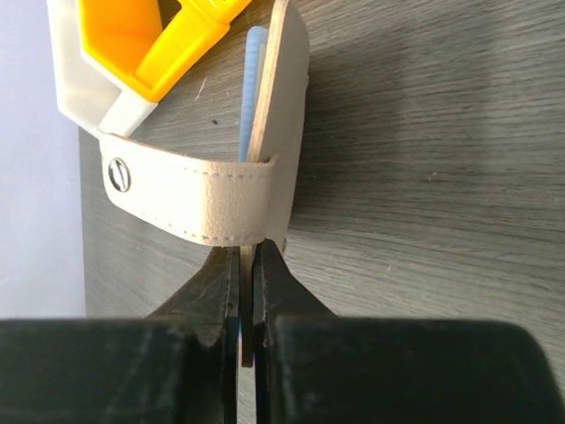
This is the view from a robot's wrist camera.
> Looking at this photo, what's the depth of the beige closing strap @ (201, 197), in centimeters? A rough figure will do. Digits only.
10
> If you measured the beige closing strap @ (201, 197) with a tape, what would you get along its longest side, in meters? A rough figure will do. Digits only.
0.05
